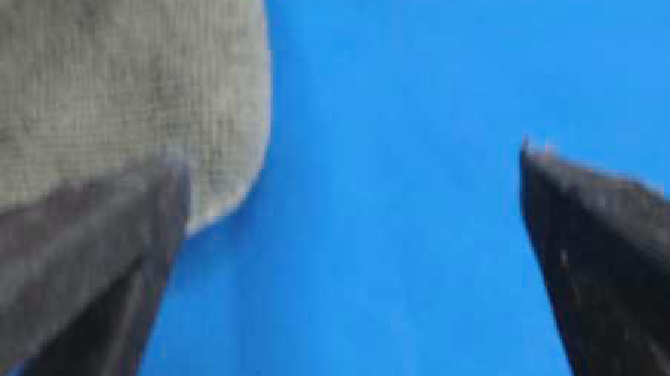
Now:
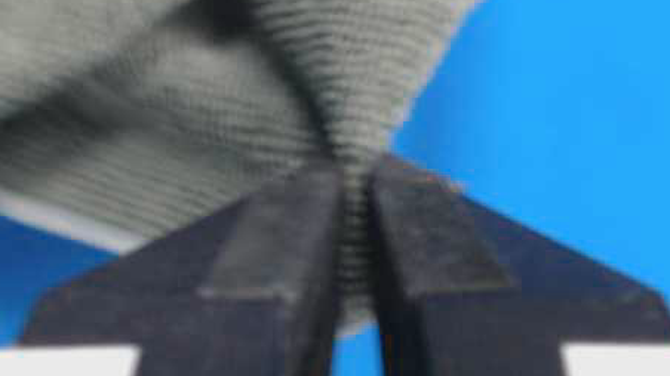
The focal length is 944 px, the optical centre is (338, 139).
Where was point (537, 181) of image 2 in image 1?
[364, 238]
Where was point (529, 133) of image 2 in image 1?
[352, 192]
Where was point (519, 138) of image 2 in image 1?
[342, 197]
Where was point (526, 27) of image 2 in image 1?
[338, 90]
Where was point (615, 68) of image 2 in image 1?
[429, 124]
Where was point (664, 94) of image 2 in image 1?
[479, 146]
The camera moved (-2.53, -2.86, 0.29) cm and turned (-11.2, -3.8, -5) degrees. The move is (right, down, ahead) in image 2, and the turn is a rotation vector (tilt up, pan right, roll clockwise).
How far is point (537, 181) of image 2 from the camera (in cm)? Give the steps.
Match in image 1: (364, 238)
Lens distortion: small
With the camera's turn undone = (364, 238) rotated by (11.2, 3.8, 5) degrees = (426, 58)
Shift in y = 58 − 181 = -123 px
Pixels from centre = 58 − 139 = -81 px
Depth = (focal length × move down − pixels from centre × move ahead) / shift = (944 × (-2.86) − (-81) × 0.29) / (-123) = (-2699.84 − (-23.49)) / (-123) = -2676.35 / (-123) = 21.8 cm
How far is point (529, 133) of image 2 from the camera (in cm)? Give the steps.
Match in image 1: (352, 192)
Lens distortion: small
With the camera's turn undone = (352, 192) rotated by (11.2, 3.8, 5) degrees = (419, 10)
Shift in y = 10 − 133 = -123 px
Pixels from centre = 10 − 139 = -129 px
Depth = (focal length × move down − pixels from centre × move ahead) / shift = (944 × (-2.86) − (-129) × 0.29) / (-123) = (-2699.84 − (-37.41)) / (-123) = -2662.43 / (-123) = 21.6 cm
